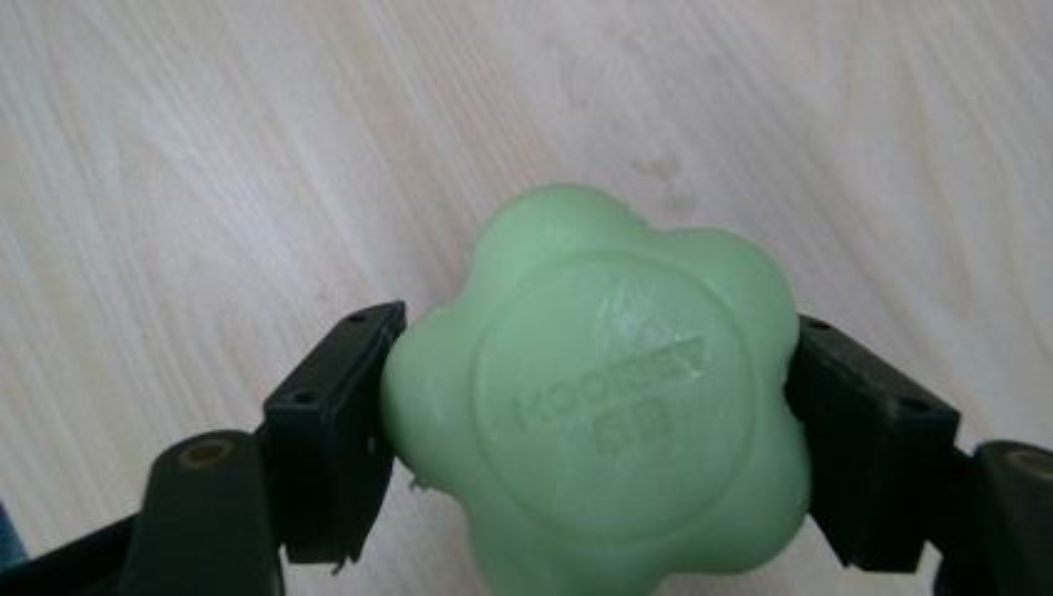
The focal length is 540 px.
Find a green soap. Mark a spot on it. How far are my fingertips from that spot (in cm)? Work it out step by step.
Where the fingertips would meet: pixel (568, 329), depth ≈ 11.2 cm
Green soap: pixel (582, 403), depth ≈ 6.8 cm
Ahead = object depth - fingertip depth = 6.8 - 11.2 = -4.4 cm
Right of the fingertips ≈ -0.2 cm
Down from the fingertips ≈ 0.7 cm
Total distance = sqrt(ahead^2 + right^2 + down^2) = sqrt((-4.4)^2 + (-0.2)^2 + 0.7^2) = 4.5 cm
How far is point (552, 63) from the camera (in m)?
0.141
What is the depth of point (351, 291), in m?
0.139
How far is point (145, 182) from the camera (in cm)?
13.9
